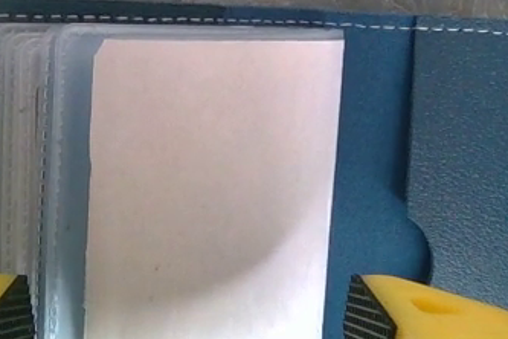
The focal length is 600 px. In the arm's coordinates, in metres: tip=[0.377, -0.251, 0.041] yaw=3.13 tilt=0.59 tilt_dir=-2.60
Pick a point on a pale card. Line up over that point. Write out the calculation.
Pale card: pixel (209, 202)
Where the gripper would land: (176, 292)
Error right in the picture ≈ 0.006 m
Error up in the picture ≈ 0.014 m
Picture right, in the arm's axes = (cos(yaw), sin(yaw)) = (cos(3.13), sin(3.13)) = (-1.000, 0.012)
Picture up, in the arm's axes = (-sin(yaw), cos(yaw)) = (-0.012, -1.000)
Move = error right × picture right + error up × picture up = 0.006 × (-1.000, 0.012) + 0.014 × (-0.012, -1.000) = (-0.006, -0.014) m
Goal = tip + move = (0.377, -0.251) + (-0.006, -0.014) = (0.371, -0.265) m
Distance to move = √((-0.006)² + (-0.014)²) = 0.015 m
Lined up before the move (within 0.02 m)? 0.015 < 0.02, so yes
